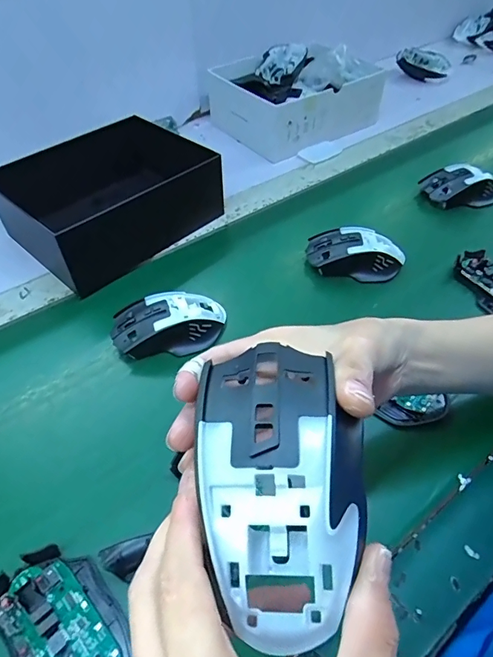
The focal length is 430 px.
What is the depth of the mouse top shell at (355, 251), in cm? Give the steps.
Edges: (307, 244), (405, 262)
Actual size ≈ 11.8 cm
Apparent size = √((405 − 307)² + (262 − 244)²) = 100 px
Distance = focal length × actual size / apparent size = 430 × 11.8 / 100 = 50.7 cm
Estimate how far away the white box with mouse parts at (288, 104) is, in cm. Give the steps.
Edges: (214, 125), (377, 67)
Actual size ≈ 30.2 cm
Apparent size = √((377 − 214)² + (125 − 67)²) = 173 px
Distance = focal length × actual size / apparent size = 430 × 30.2 / 173 = 75.1 cm
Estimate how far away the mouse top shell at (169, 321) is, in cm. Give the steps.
Edges: (112, 328), (226, 321)
Actual size ≈ 11.8 cm
Apparent size = √((226 − 112)² + (328 − 321)²) = 114 px
Distance = focal length × actual size / apparent size = 430 × 11.8 / 114 = 44.5 cm
